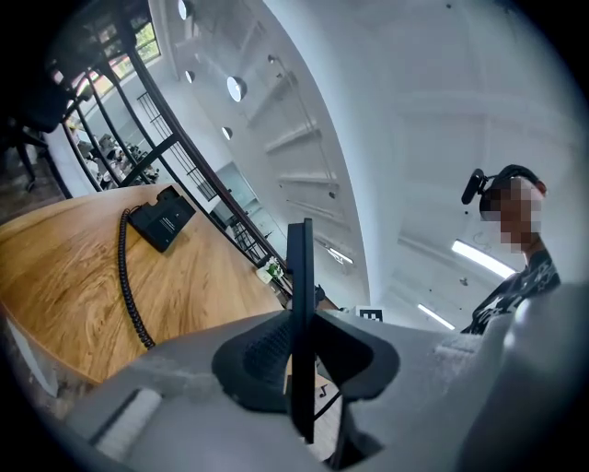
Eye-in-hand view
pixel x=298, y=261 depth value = 4.4 inches.
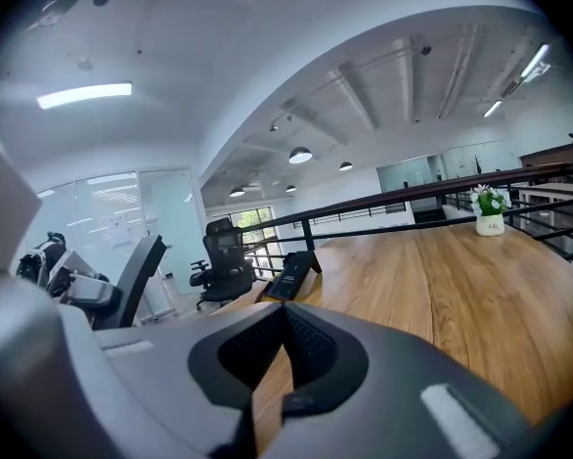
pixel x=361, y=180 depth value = 215.0 inches.
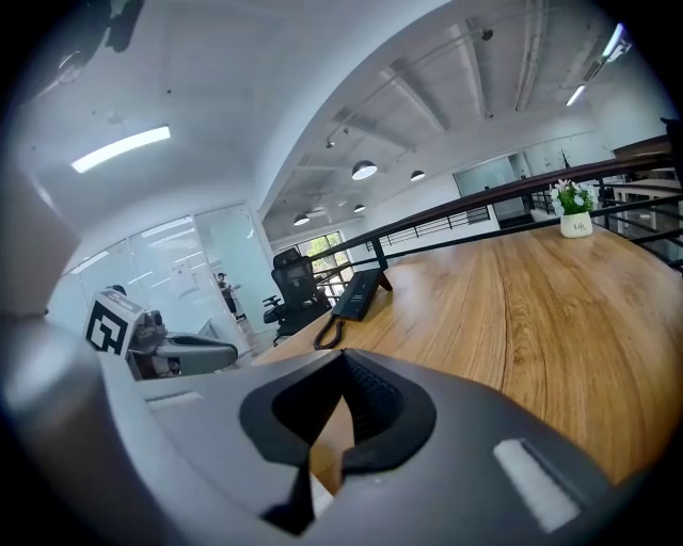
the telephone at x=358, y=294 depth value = 19.5 inches.
